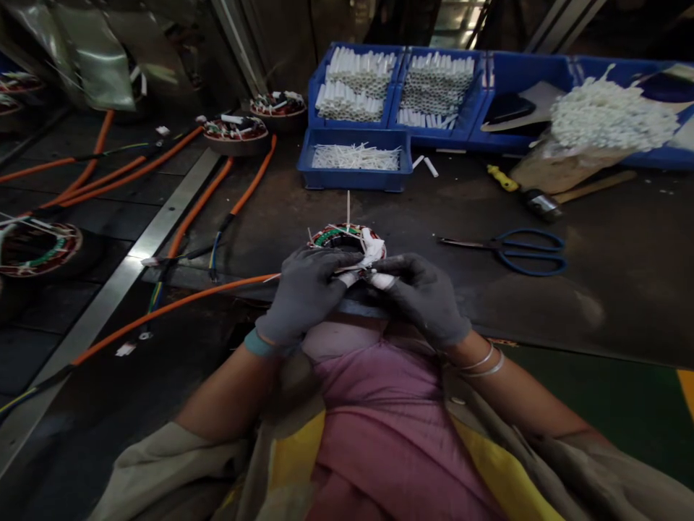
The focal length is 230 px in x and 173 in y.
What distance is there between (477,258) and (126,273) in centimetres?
58.5

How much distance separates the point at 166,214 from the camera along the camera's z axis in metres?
0.426

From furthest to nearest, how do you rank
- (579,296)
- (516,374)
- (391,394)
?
(579,296), (391,394), (516,374)

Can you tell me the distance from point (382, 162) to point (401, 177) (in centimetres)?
7.1

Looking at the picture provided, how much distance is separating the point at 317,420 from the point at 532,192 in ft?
1.764

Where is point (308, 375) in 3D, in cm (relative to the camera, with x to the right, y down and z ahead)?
(-6.0, 24.2, 36.2)

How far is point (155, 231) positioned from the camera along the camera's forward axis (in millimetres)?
417

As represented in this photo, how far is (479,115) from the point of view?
398 mm

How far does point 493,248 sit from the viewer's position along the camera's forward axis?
1.228ft

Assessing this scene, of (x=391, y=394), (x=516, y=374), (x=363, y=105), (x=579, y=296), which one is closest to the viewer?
(x=516, y=374)

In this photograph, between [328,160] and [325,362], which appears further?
[328,160]

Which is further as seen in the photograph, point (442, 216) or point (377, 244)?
point (442, 216)

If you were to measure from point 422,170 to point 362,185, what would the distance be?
0.453 feet

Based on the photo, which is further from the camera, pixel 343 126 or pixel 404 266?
pixel 343 126

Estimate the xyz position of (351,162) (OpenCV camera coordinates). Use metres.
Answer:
(0.009, -0.244, 0.425)

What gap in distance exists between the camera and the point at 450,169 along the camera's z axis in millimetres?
450

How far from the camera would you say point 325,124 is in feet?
1.451

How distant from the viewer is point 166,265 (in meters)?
0.382

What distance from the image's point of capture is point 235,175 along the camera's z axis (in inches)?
18.13

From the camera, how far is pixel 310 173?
15.54 inches

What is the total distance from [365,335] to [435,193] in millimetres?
389

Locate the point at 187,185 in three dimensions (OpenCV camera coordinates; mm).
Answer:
(-309, -193, 444)

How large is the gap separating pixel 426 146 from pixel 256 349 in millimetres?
564
